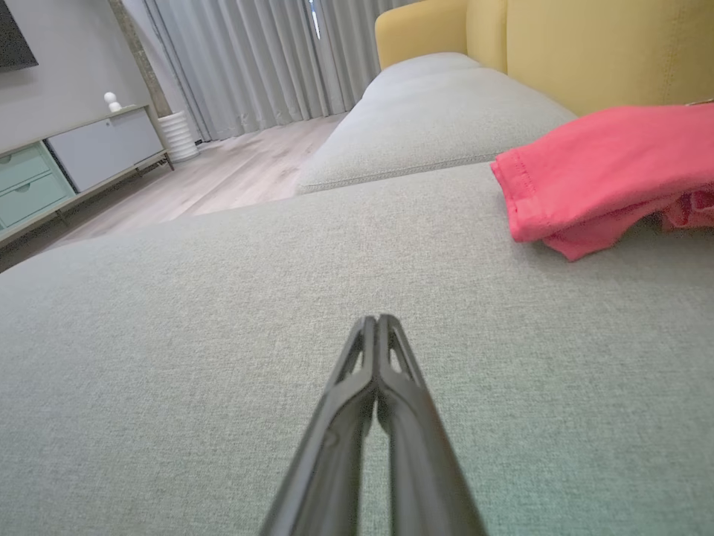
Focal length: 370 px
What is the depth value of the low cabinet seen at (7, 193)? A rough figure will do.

181cm

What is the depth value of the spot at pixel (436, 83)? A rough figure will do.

115cm

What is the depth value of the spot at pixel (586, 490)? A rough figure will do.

13cm

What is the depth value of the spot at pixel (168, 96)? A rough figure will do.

341cm

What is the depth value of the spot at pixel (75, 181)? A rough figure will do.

217cm

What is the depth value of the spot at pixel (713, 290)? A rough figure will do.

18cm

